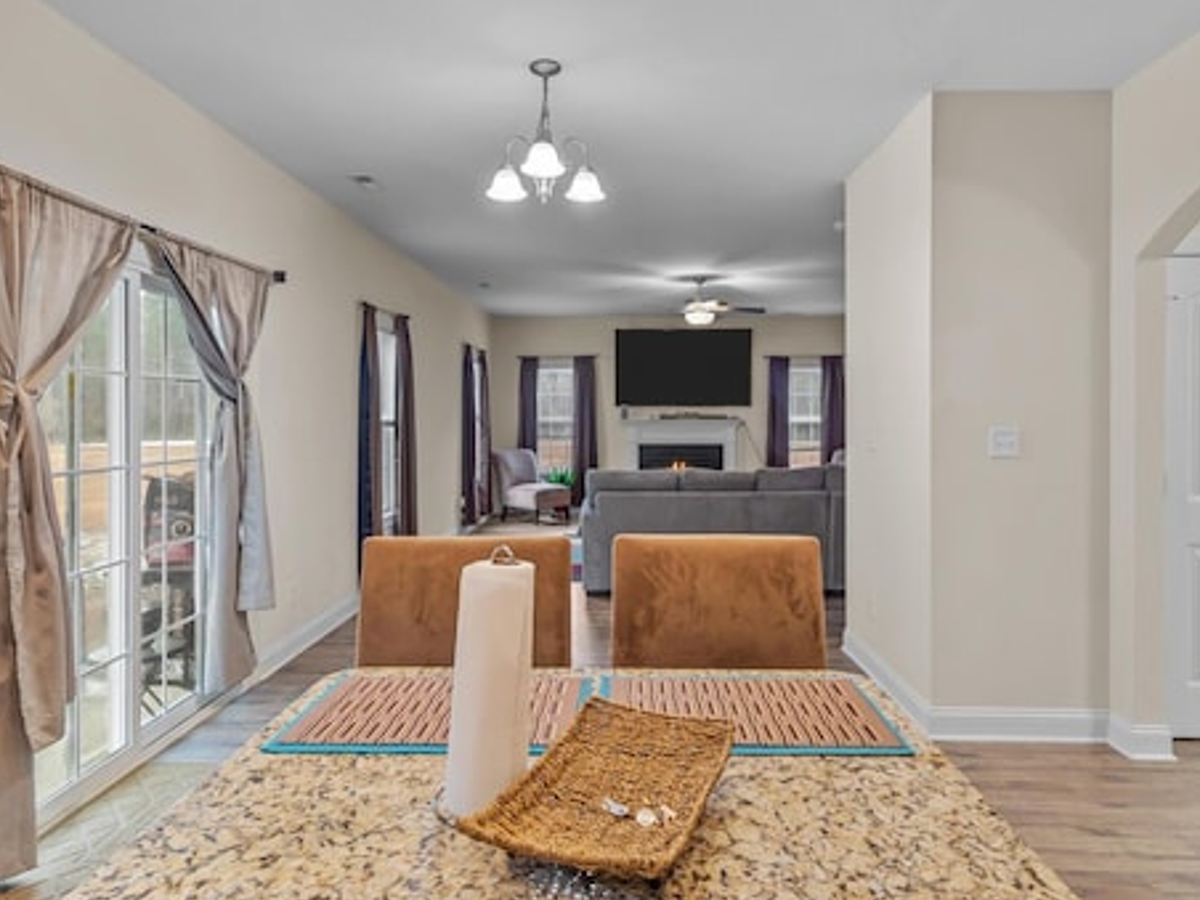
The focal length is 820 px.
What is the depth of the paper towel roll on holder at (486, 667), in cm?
87.3
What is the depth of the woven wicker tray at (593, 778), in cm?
89.3
